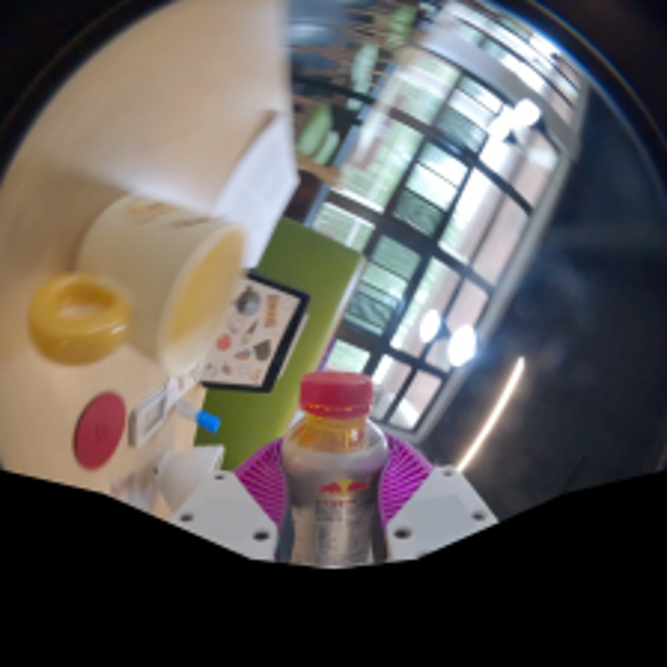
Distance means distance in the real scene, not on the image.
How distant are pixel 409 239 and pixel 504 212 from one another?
1.43m

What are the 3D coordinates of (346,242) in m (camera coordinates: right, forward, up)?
(0.130, 2.774, 0.992)

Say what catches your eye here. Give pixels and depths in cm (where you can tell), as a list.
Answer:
- white table (120,180)
- small clear bottle (334,471)
- pale cream cup (165,269): 8.5 cm
- yellow lid (75,314)
- pink-topped container (105,433)
- green card (317,260): 106.9 cm

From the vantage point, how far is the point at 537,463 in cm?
166.1

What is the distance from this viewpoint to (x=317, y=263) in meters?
1.07

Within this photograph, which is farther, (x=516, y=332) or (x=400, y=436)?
(x=400, y=436)

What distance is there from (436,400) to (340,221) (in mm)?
2536

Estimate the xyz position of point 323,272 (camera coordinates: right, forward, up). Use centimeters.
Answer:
(-5.1, 108.2, 25.2)

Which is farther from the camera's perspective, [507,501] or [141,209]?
[507,501]

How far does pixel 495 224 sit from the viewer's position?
260.6 cm

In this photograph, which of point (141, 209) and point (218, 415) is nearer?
point (141, 209)

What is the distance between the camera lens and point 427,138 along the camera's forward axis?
7.443ft

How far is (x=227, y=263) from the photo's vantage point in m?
0.15

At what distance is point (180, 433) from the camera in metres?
0.41

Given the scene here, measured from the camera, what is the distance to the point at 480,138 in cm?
213.2

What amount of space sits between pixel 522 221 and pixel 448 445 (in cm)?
315.7

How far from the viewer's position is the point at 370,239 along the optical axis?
275.9 centimetres

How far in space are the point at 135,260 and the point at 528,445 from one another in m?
2.94
